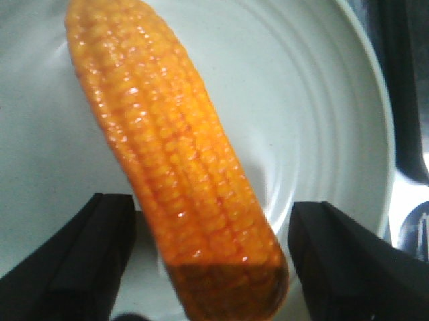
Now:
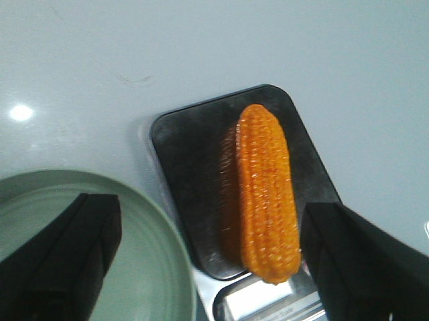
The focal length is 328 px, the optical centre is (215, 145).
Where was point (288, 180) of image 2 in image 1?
moved
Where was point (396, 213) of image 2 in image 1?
out of view
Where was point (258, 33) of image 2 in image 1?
out of view
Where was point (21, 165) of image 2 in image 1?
out of view
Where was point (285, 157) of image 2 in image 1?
moved
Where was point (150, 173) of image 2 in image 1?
out of view
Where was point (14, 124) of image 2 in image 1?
out of view
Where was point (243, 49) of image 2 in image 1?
out of view
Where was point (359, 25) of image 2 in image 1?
out of view
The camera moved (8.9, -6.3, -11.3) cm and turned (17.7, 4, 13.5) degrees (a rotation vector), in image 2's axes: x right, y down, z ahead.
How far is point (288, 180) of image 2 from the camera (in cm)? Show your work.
Match in image 1: it moved, so can't triangulate
Estimated depth ≈ 24.1 cm
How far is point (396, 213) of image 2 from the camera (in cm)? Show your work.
Match in image 1: out of view, so can't triangulate
Estimated depth ≈ 33.7 cm
